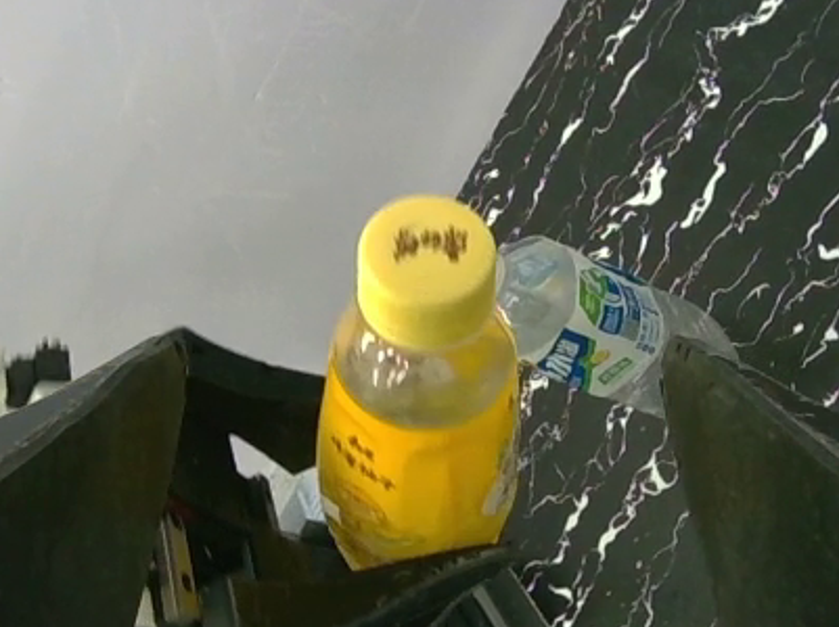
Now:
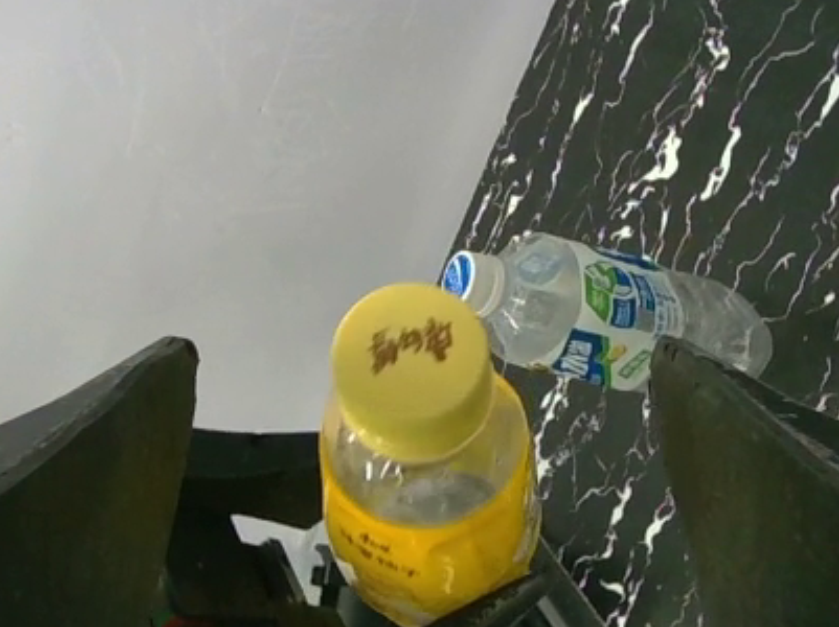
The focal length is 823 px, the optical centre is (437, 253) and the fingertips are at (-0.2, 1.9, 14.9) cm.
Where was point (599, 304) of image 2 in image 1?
[591, 307]
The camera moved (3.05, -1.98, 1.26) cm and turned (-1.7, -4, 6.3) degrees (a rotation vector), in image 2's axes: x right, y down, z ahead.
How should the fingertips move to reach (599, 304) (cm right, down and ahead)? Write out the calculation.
In image 1: (591, 307)
Lens distortion: small
Corrected for the turn = (591, 307) rotated by (1.7, 4, -6.3) degrees = (655, 263)
Disparity in x = 655 - 599 = 56 px
Pixels from centre = 655 - 437 = 218 px
Depth = (focal length * move right - pixels from centre * move ahead) / disparity = (823 * 3.05 - 218 * 1.26) / 56 = (2510.15 - 274.68) / 56 = 2235.47 / 56 = 39.9 cm
Right of the camera = (x - centre x) * depth / focal length = (599 - 437) * 39.9 / 823 = 7.9 cm
Down from the camera = (y - centre y) * depth / focal length = (304 - 253) * 39.9 / 823 = 2.5 cm
Offset = (right, down, depth) - fingertips = (7.9, 2.5, 39.9) - (-0.2, 1.9, 14.9) = (8.1, 0.6, 25.0) cm
Between the fingers? no
